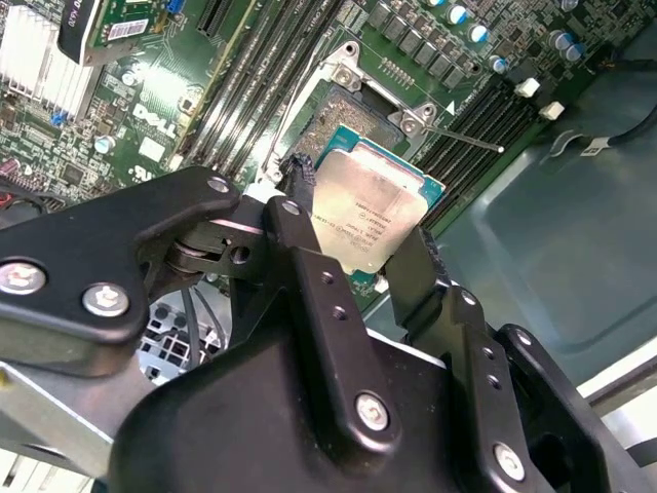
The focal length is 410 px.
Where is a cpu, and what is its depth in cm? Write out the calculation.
Location: (375, 205)
Opposite edges: (315, 179), (406, 235)
Size in pixels = √((406 - 315)² + (235 - 179)²) = 107 px
True size ≈ 4.2 cm
Distance = focal length × true size / size in pixels = 410 × 4.2 / 107 = 16.1 cm
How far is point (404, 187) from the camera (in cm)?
14.7
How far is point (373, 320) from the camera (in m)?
0.30
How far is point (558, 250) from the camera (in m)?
0.19
